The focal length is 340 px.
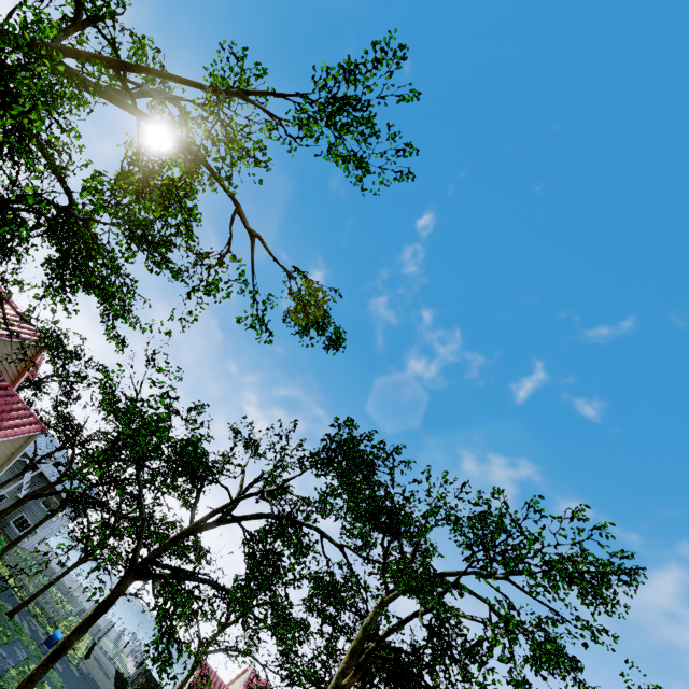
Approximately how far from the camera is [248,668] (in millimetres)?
42906

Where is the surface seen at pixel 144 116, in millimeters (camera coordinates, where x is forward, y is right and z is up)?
(17078, -9900, 11288)

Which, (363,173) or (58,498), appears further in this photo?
(58,498)

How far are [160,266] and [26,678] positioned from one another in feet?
43.5

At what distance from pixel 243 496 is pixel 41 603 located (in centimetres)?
3558

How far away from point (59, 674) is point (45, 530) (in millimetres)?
28154

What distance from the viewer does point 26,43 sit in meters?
9.68

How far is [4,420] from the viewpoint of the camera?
18844 millimetres

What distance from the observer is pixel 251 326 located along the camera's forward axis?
20688mm

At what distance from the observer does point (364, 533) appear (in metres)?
26.4

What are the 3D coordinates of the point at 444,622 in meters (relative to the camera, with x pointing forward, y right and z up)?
(30.20, 8.73, -24.40)

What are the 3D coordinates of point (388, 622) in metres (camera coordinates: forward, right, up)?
(12.52, 1.58, -10.12)

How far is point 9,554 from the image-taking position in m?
35.8

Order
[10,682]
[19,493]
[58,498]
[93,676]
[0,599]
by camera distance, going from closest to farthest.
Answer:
[10,682], [0,599], [93,676], [19,493], [58,498]

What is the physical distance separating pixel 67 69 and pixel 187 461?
17.9 m

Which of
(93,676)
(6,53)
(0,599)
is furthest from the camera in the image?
(93,676)

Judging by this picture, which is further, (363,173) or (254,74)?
(254,74)

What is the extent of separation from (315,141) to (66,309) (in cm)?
1182

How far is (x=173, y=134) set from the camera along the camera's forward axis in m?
17.7

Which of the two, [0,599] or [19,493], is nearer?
[0,599]

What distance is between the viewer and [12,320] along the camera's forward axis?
69.9 feet

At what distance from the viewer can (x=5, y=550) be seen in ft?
100

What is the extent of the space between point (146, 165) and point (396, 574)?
71.5 ft
